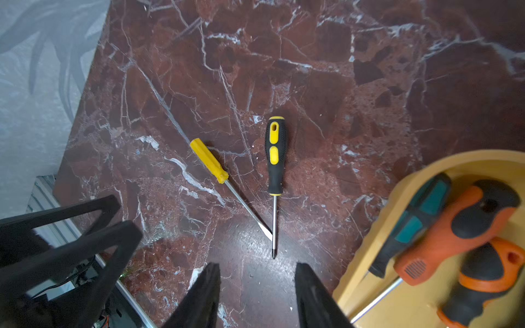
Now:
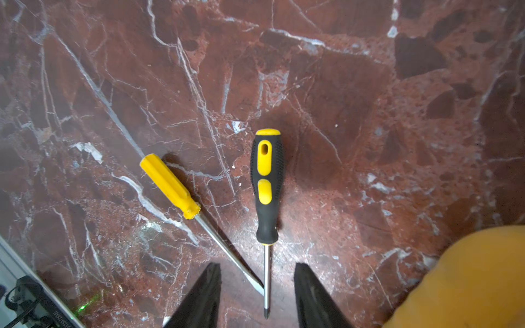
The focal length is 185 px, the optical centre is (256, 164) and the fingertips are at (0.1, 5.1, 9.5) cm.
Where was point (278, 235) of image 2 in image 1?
[283, 191]
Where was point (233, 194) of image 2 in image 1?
[252, 165]
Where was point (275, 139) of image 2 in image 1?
[281, 121]
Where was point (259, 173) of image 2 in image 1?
[270, 142]
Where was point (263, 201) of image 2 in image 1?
[272, 162]
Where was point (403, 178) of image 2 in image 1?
[364, 146]
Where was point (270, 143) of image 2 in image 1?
[278, 123]
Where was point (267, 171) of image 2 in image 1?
[276, 140]
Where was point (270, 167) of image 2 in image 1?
[277, 138]
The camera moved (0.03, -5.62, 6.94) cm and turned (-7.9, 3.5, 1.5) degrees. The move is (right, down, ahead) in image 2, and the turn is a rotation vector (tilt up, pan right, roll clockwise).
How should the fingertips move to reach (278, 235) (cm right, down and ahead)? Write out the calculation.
Same point in image 1: (283, 191)
Lens distortion: small
With the camera's turn undone = (283, 191) rotated by (7.9, -3.5, -1.5) degrees = (272, 165)
Shift in y = 165 − 235 = -70 px
Pixels from centre = 165 − 164 = 1 px
Depth = (focal length × move down − pixels from centre × move ahead) / shift = (185 × (-5.62) − 1 × 6.94) / (-70) = (-1039.7 − 6.94) / (-70) = -1046.64 / (-70) = 15.0 cm
Right of the camera ≈ 1.7 cm
Down from the camera ≈ 5.4 cm
From the fingertips = (right, down, depth) − fingertips = (1.7, 5.4, 15.0) − (0.1, 5.1, 9.5) = (1.6, 0.3, 5.5) cm
Between the fingers? no
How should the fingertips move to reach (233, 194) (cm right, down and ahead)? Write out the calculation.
Same point in image 1: (252, 165)
Lens distortion: small
With the camera's turn undone = (252, 165) rotated by (7.9, -3.5, -1.5) degrees = (240, 140)
Shift in y = 140 − 194 = -54 px
Pixels from centre = 140 − 164 = -24 px
Depth = (focal length × move down − pixels from centre × move ahead) / shift = (185 × (-5.62) − (-24) × 6.94) / (-54) = (-1039.7 − (-166.56)) / (-54) = -873.14 / (-54) = 16.2 cm
Right of the camera ≈ -2.0 cm
Down from the camera ≈ 2.4 cm
From the fingertips = (right, down, depth) − fingertips = (-2.0, 2.4, 16.2) − (0.1, 5.1, 9.5) = (-2.1, -2.7, 6.7) cm
Between the fingers? no
